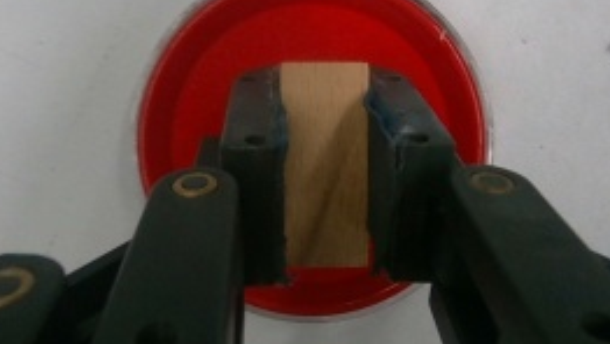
Of the pair pixel [422, 191] and pixel [608, 247], the one farther out is pixel [608, 247].
Of pixel [57, 201] and pixel [308, 203], the one in front from the camera's view is pixel [308, 203].
Pixel [345, 331] has a depth from the camera of 0.130 m.
